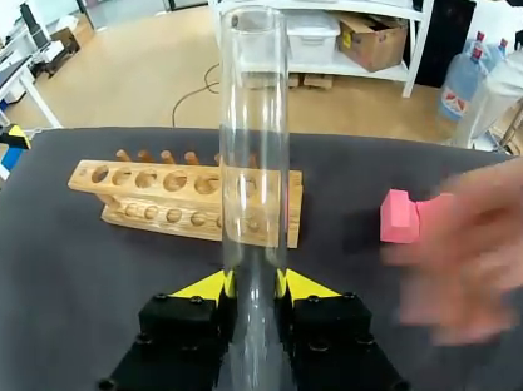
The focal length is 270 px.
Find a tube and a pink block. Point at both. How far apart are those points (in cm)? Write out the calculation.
Tube: pixel (252, 29), depth ≈ 8.9 cm
Pink block: pixel (398, 213), depth ≈ 23.0 cm
Gap across the image ≈ 16.2 cm
Depth gap = 23.0 - 8.9 = 14.1 cm
Distance = √(gap across the image² + depth gap²) = √(16.2² + 14.1²) = 21.5 cm
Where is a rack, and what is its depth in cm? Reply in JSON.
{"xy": [286, 3], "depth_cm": 111.8}
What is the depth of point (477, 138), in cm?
117.9
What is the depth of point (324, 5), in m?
1.092
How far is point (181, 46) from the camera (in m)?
2.153
